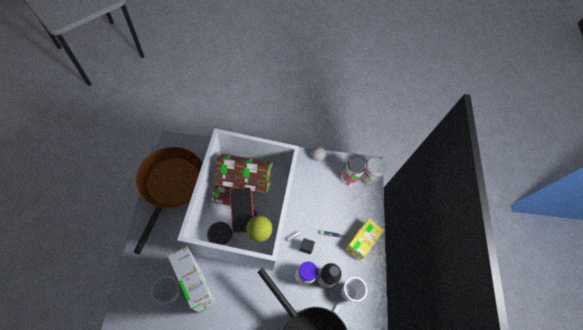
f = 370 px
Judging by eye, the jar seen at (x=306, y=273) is 4 feet from the camera.
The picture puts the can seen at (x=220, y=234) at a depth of 4 feet.
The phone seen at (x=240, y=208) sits 4 feet from the camera.
